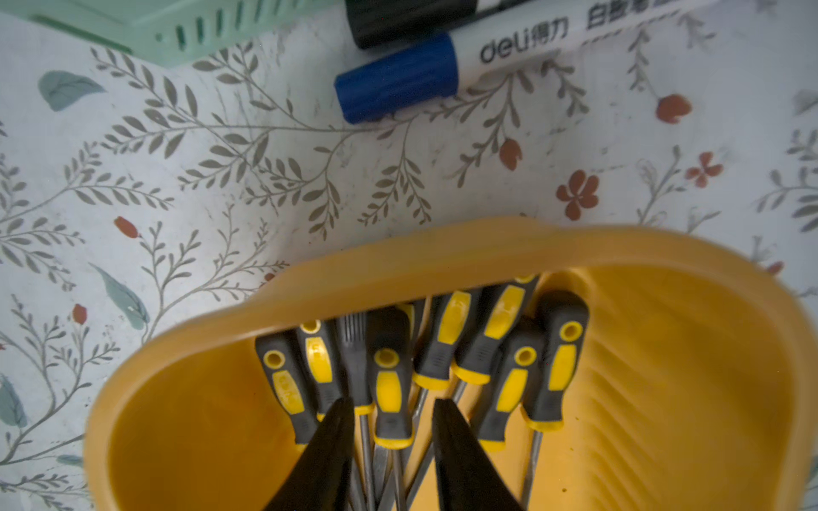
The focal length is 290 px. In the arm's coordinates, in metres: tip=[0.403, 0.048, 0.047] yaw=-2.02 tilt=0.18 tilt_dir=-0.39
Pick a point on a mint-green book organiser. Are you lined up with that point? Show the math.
Mint-green book organiser: at (168, 33)
Going straight down, the gripper lands at: (398, 382)
Gap right in the picture ≈ -0.069 m
Gap up in the picture ≈ 0.108 m
Picture right, in the arm's axes = (cos(yaw), sin(yaw)) = (cos(-2.02), sin(-2.02)) = (-0.434, -0.901)
Picture up, in the arm's axes = (-sin(yaw), cos(yaw)) = (0.901, -0.434)
Move = gap right * picture right + gap up * picture up = -0.069 * (-0.434, -0.901) + 0.108 * (0.901, -0.434) = (0.127, 0.015) m
Target = tip + move = (0.403, 0.048) + (0.127, 0.015) = (0.530, 0.063) m
Distance to move = sqrt(0.127^2 + 0.015^2) = 0.128 m
Lined up (within 0.02 m)? 0.128 >= 0.02, so no
